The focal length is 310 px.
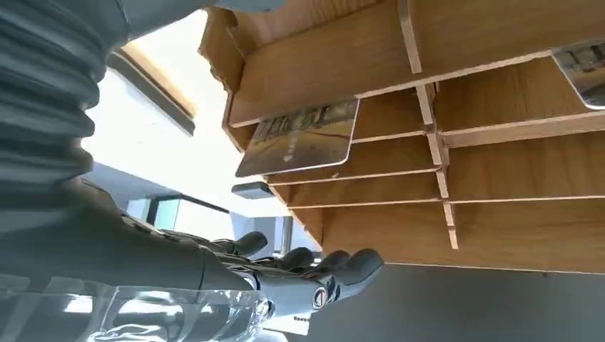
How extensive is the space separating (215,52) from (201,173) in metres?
0.355

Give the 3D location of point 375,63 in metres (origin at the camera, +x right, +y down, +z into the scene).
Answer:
(0.032, -0.048, 0.135)

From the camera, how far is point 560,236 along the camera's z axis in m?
0.181

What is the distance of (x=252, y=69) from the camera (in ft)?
0.584

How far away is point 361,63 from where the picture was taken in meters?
0.139

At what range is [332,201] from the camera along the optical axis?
20.0cm

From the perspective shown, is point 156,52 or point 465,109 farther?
point 156,52

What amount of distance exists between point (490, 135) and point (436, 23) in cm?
6.4

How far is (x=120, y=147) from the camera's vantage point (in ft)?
1.344

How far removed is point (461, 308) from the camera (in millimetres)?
262

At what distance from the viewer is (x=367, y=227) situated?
9.25 inches

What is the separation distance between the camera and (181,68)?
0.252 metres

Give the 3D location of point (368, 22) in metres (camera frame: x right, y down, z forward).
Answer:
(0.031, -0.072, 0.147)

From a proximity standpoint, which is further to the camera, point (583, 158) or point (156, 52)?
point (156, 52)

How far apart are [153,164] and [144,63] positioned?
9.86 inches

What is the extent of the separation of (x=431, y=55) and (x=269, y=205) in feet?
1.871

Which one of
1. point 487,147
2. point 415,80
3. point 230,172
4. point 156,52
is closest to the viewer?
point 415,80

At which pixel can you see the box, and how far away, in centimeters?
[499,163], 16.3 centimeters
